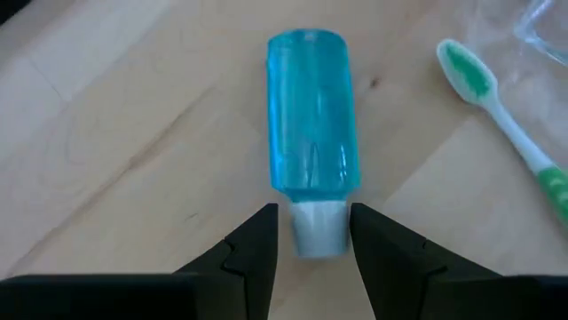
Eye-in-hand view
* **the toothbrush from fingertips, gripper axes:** Right by 7 cm, up by 5 cm, forward by 3 cm.
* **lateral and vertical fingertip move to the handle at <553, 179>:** Right by 9 cm, up by 1 cm.
